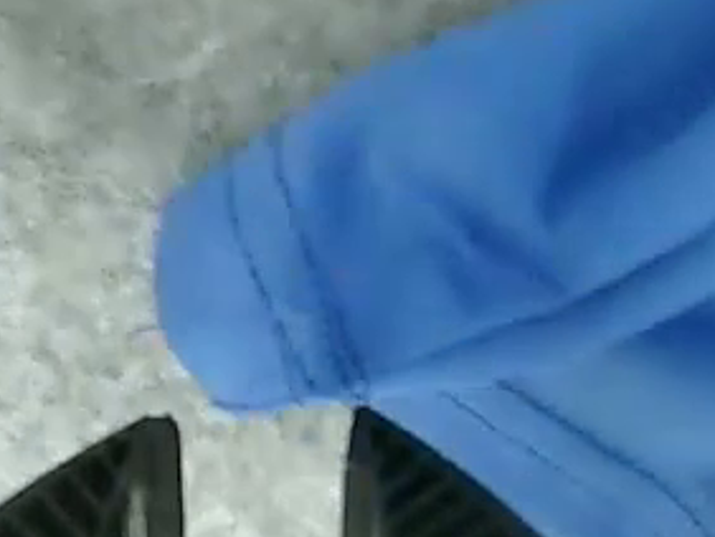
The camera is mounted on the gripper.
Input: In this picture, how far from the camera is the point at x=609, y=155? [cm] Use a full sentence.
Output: From the lens, the point at x=609, y=155 is about 15.0 centimetres away.
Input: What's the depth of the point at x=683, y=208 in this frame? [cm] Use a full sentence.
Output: Seen from the camera, the point at x=683, y=208 lies at a depth of 15.0 centimetres.
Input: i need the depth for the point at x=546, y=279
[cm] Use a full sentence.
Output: The point at x=546, y=279 sits 15.5 centimetres from the camera.
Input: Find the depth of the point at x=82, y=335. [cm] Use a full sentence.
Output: The scene depth at the point at x=82, y=335 is 16.1 centimetres.
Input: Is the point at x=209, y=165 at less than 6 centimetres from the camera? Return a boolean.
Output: False
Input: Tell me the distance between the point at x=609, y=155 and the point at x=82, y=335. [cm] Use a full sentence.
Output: The distance separating the point at x=609, y=155 and the point at x=82, y=335 is roughly 7.6 centimetres.
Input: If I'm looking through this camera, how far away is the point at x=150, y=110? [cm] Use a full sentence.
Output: The point at x=150, y=110 has a depth from the camera of 14.8 centimetres.
